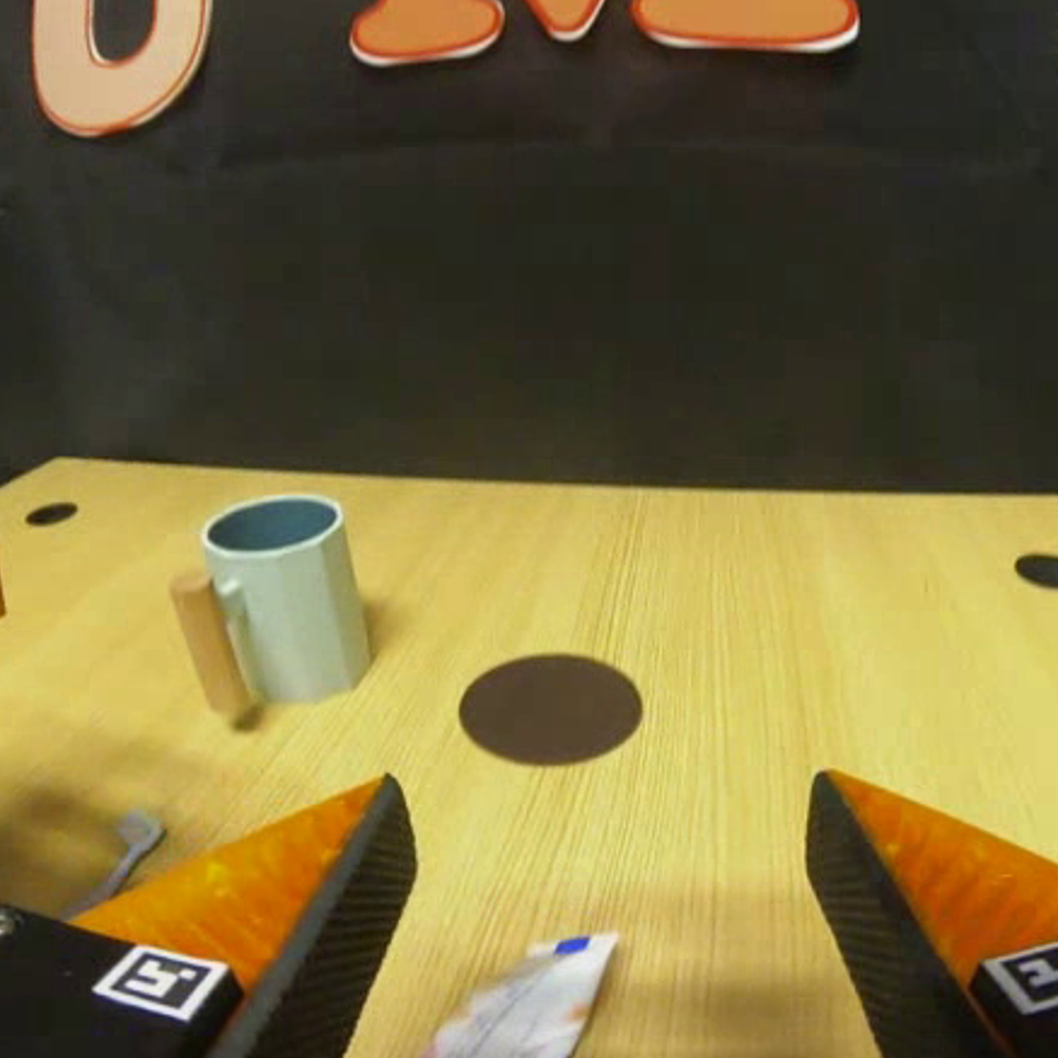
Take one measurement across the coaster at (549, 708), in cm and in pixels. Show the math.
Real size ~ 8.3 cm
Opposite edges: (460, 710), (641, 710)
Apparent size = 641 - 460 = 181 px
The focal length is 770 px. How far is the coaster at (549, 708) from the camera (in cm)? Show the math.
Distance from the camera = focal length * real size / apparent size = 770 * 8.3 / 181 = 35.3 cm
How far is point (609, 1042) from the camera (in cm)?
16.9
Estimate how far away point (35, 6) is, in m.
0.47
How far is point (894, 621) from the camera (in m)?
0.39
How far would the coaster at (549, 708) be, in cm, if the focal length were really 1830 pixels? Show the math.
Distance from the camera = focal length * real size / apparent size = 1830 * 8.3 / 181 = 83.9 cm
